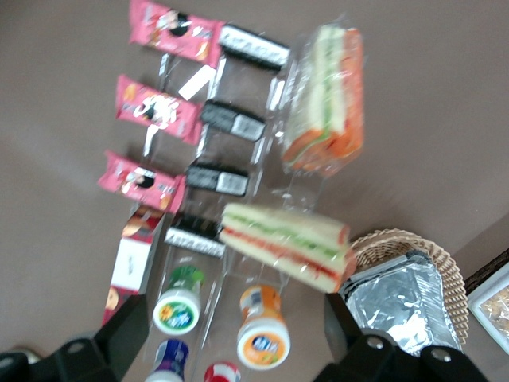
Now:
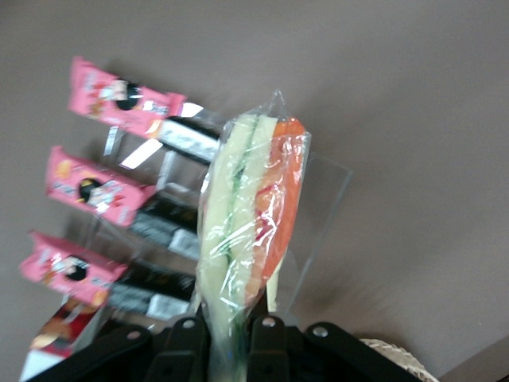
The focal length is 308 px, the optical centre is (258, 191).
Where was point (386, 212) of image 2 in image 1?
[393, 118]
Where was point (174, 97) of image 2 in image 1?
[216, 22]
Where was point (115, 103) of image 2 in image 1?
[169, 31]
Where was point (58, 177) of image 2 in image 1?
[126, 99]
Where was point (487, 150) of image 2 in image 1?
[476, 55]
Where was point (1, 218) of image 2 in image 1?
[72, 151]
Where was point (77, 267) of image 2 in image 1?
[145, 177]
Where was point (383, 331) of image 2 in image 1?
[397, 223]
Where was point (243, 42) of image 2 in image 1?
out of view
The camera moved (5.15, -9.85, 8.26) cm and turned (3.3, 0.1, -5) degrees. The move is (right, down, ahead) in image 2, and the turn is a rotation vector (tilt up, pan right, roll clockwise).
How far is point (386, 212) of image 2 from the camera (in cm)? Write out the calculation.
Same point in image 1: (393, 118)
Lens distortion: small
Without the rotation = (393, 118) rotated by (-3.3, -0.1, 5) degrees = (396, 148)
Parallax in y = 148 - 212 = -64 px
Pixels from centre = 148 - 191 = -43 px
Depth = (focal length · move down - pixels from centre · move ahead) / parallax = (308 · (-9.85) - (-43) · 8.26) / (-64) = (-3033.8 - (-355.18)) / (-64) = -2678.62 / (-64) = 41.9 cm
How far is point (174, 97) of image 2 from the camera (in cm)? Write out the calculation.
Same point in image 1: (216, 22)
Lens distortion: small
Without the rotation = (216, 22) rotated by (-3.3, -0.1, 5) degrees = (230, 41)
Parallax in x = 230 - 174 = 56 px
Pixels from centre = 230 - 258 = -28 px
Depth = (focal length · move right - pixels from centre · move ahead) / parallax = (308 · 5.15 - (-28) · 8.26) / 56 = (1586.2 - (-231.28)) / 56 = 1817.48 / 56 = 32.5 cm
